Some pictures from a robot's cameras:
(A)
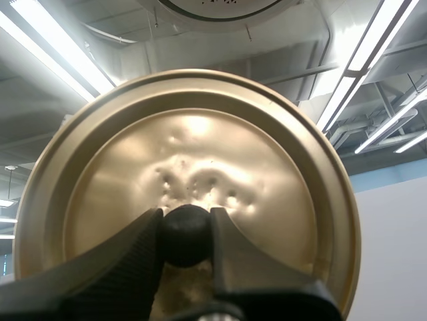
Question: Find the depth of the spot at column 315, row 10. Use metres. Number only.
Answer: 1.71

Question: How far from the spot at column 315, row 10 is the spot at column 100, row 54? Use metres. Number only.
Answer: 1.56

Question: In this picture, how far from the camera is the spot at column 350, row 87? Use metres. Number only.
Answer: 2.18

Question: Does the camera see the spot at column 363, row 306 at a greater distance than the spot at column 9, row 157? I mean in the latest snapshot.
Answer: No

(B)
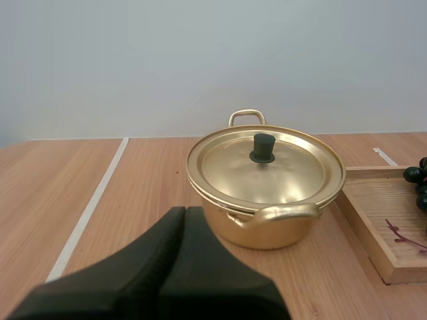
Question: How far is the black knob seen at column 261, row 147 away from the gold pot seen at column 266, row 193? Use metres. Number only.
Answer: 0.05

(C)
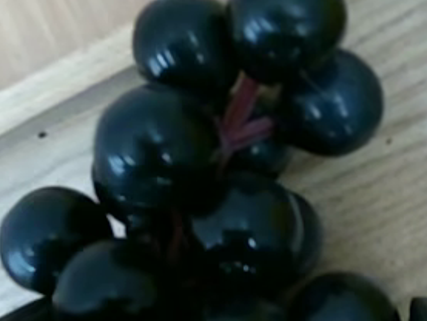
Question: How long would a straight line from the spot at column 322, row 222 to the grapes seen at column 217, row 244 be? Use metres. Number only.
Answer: 0.04

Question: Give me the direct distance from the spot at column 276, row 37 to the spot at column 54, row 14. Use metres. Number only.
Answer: 0.08

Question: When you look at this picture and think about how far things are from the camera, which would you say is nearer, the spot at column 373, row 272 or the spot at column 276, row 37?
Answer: spot at column 276, row 37

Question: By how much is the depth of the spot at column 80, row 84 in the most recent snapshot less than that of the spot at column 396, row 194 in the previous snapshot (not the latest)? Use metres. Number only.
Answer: 0.20

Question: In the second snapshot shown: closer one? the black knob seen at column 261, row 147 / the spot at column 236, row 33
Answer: black knob seen at column 261, row 147

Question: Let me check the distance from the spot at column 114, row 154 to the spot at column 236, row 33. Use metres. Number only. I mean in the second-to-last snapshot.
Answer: 0.28

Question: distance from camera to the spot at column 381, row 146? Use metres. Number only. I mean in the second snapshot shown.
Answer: 0.46

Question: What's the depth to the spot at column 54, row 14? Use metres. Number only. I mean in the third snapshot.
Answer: 0.16

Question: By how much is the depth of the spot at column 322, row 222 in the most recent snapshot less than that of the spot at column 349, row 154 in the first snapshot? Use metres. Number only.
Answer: 4.43

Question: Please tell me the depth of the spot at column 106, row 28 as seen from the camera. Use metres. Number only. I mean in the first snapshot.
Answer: 1.85

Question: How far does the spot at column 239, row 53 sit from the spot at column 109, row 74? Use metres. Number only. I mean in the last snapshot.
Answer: 0.04

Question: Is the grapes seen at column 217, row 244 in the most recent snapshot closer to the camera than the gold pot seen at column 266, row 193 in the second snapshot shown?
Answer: Yes

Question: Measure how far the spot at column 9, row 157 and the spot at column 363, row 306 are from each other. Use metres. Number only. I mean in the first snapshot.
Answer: 3.44

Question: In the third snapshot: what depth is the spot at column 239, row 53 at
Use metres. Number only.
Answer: 0.10

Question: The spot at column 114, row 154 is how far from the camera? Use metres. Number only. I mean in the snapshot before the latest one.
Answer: 0.44

